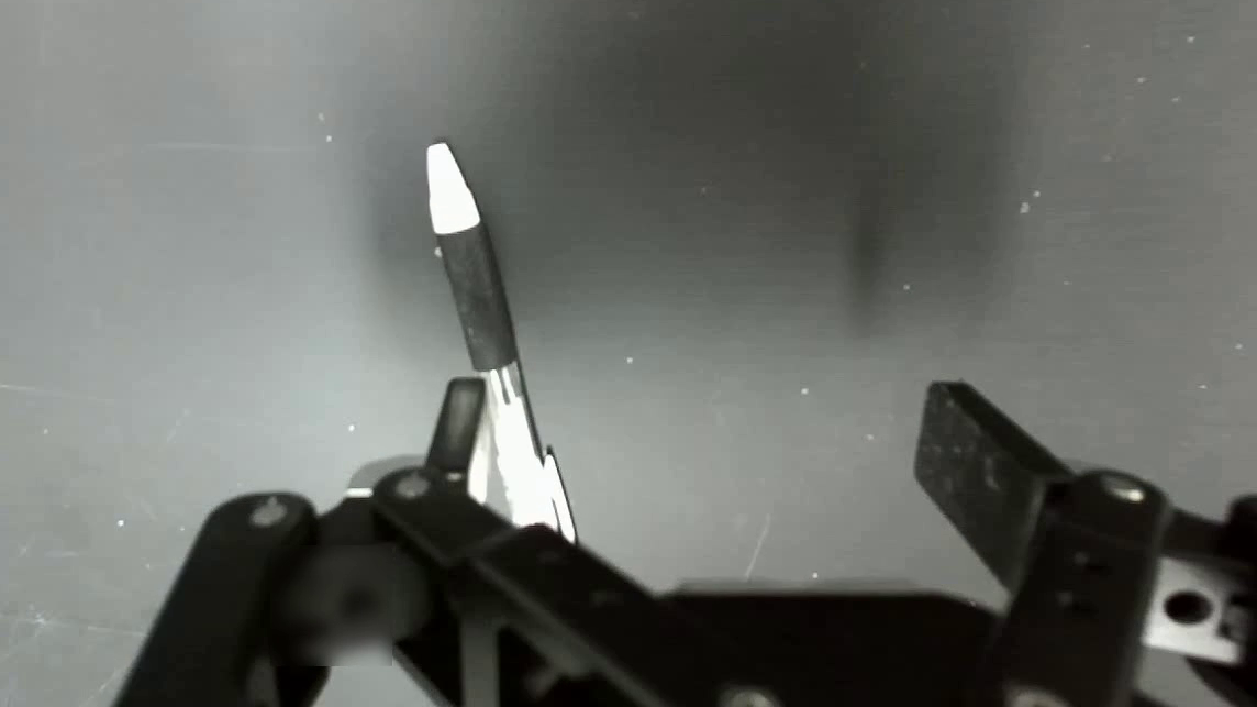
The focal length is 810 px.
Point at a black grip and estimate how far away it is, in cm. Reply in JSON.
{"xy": [468, 252], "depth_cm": 19.5}
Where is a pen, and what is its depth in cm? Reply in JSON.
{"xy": [526, 466], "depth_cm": 21.2}
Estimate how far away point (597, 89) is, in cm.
18.6
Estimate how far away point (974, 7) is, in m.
0.186
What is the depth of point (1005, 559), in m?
0.131
